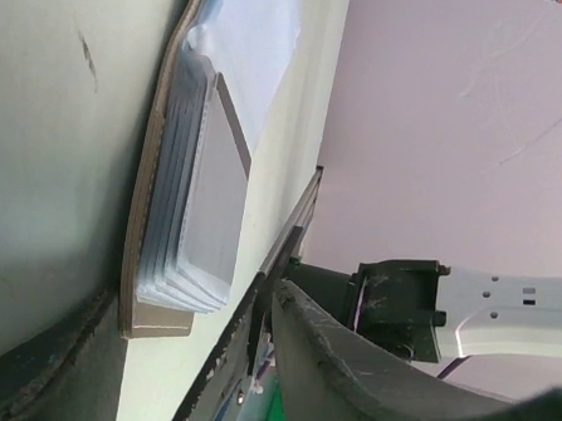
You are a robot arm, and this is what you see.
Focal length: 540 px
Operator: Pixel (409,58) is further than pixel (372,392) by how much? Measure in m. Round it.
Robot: about 0.66 metres
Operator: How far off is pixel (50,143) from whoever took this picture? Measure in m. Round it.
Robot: about 0.10 metres
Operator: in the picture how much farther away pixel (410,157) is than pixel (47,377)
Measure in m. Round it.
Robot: about 0.69 metres
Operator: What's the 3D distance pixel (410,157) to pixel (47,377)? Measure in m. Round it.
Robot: about 0.73 metres
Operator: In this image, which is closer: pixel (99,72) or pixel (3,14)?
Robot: pixel (3,14)
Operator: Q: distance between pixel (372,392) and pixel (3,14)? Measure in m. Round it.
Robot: about 0.08 metres
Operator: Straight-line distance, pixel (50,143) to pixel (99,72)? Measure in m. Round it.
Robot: about 0.02 metres
